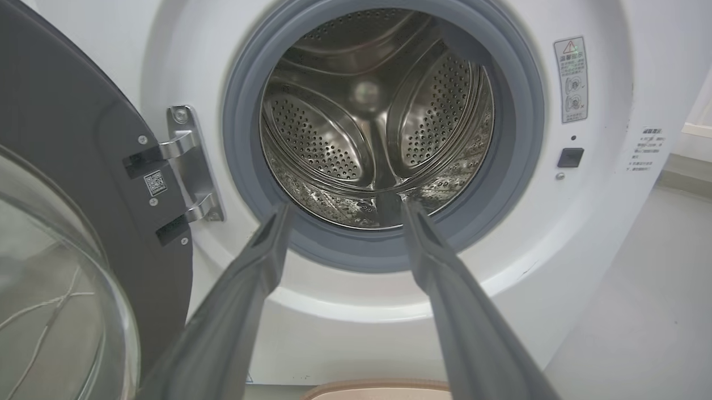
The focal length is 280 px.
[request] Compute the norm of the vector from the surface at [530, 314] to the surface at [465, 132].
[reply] 424 millimetres
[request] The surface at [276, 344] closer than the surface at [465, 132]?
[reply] Yes
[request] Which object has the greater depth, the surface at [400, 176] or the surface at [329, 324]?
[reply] The surface at [400, 176]
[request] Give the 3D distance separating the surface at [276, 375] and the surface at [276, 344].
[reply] 106 millimetres
